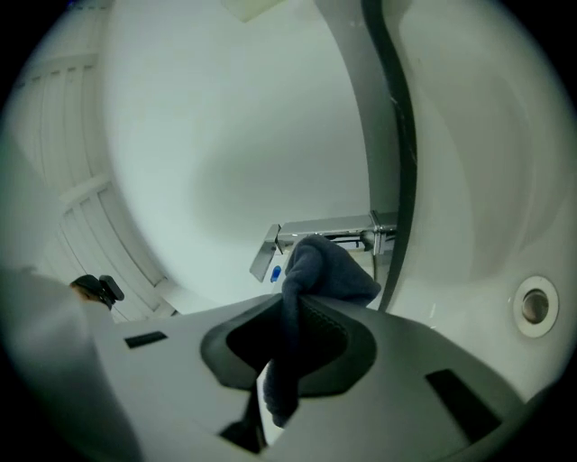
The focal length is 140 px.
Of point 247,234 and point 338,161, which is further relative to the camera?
point 247,234

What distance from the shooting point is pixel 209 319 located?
58 millimetres

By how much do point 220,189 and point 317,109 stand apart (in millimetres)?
268

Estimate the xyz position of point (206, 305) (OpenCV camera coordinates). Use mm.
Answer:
(-613, 559, 826)

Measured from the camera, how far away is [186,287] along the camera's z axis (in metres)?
0.976

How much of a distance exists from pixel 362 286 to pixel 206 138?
379 millimetres

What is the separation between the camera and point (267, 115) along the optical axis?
18.9 cm

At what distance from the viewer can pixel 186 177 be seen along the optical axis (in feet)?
1.042

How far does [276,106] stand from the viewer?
0.577 feet

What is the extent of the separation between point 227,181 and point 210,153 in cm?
7.6

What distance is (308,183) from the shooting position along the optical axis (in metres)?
0.234

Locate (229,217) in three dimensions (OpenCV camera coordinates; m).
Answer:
(-0.164, -0.032, 0.344)

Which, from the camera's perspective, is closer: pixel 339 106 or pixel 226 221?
pixel 339 106

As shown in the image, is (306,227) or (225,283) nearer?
(306,227)

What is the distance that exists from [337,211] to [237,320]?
231 millimetres

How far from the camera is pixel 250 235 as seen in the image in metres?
0.355

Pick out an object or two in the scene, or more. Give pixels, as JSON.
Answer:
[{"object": "dark blue cloth", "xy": [317, 269]}]

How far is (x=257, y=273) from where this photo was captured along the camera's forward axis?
194 millimetres
